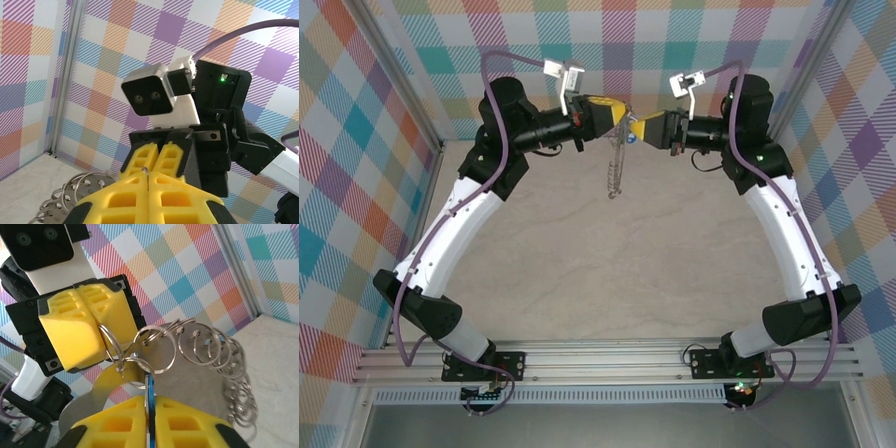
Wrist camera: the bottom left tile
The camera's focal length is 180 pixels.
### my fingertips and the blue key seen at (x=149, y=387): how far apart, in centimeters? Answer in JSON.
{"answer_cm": 1.5}

